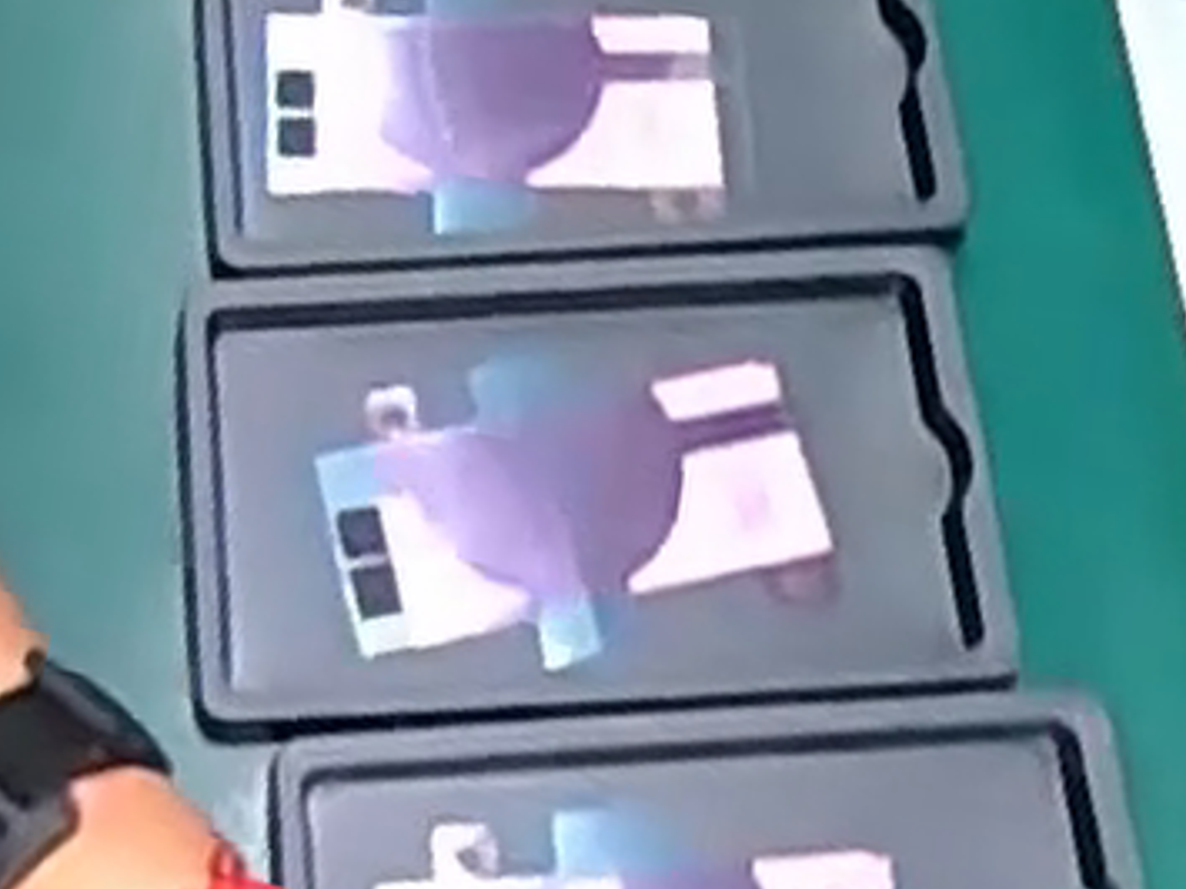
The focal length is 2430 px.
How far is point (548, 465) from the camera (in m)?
0.482
